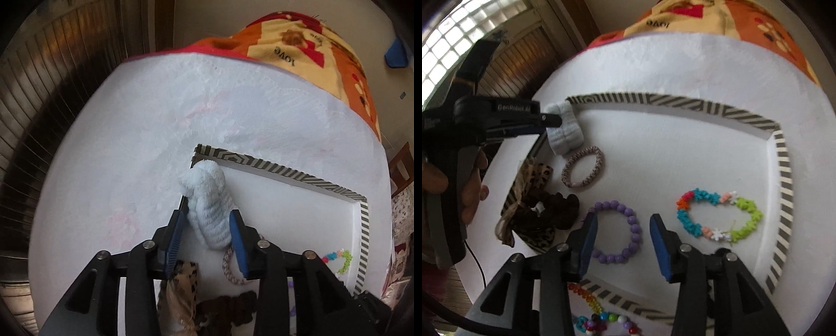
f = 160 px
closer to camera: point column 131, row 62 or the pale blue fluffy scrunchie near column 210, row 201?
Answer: The nearer one is the pale blue fluffy scrunchie near column 210, row 201.
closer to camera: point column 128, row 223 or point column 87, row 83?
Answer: The nearer one is point column 128, row 223.
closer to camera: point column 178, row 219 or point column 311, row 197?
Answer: The nearer one is point column 178, row 219.
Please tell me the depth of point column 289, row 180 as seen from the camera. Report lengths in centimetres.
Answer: Its depth is about 19.8 cm.
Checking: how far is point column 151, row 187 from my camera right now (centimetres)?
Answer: It's roughly 18.0 cm from the lens.
